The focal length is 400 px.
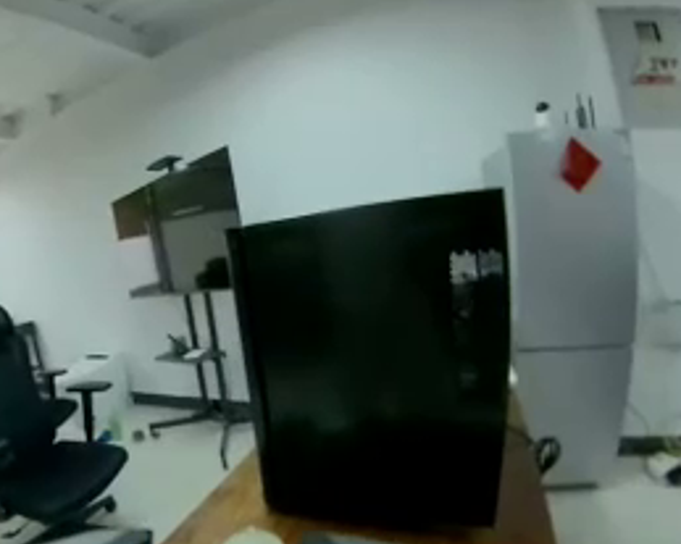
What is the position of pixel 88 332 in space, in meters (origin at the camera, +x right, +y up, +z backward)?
(-2.236, -0.490, -3.009)

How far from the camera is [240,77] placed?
2.42m

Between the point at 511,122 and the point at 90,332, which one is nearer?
the point at 511,122

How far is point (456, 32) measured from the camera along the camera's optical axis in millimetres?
2065

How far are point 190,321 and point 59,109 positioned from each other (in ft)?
7.94

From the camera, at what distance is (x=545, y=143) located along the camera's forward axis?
151.8cm

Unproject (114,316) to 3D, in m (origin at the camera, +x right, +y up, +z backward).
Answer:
(-1.866, -0.331, -2.906)

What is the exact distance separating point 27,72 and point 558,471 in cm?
424.8

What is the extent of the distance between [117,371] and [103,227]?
1.22 m

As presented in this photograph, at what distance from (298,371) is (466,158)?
1.86 metres

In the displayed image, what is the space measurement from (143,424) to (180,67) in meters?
2.65

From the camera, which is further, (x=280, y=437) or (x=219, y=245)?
(x=219, y=245)

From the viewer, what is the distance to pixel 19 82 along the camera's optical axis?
245.5 cm

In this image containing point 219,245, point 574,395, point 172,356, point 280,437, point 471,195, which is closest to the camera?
point 471,195

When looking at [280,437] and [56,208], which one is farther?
[56,208]

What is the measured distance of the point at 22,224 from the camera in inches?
124.64

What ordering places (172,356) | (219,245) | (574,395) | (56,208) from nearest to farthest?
1. (574,395)
2. (219,245)
3. (172,356)
4. (56,208)

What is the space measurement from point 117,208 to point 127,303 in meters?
0.83

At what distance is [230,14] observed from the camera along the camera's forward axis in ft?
7.88

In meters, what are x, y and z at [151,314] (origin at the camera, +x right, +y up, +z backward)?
(-1.444, -0.297, -2.786)

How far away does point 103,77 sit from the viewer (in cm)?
273.2

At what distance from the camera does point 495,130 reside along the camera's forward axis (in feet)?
6.76

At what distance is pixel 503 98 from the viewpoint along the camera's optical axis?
203.5 cm
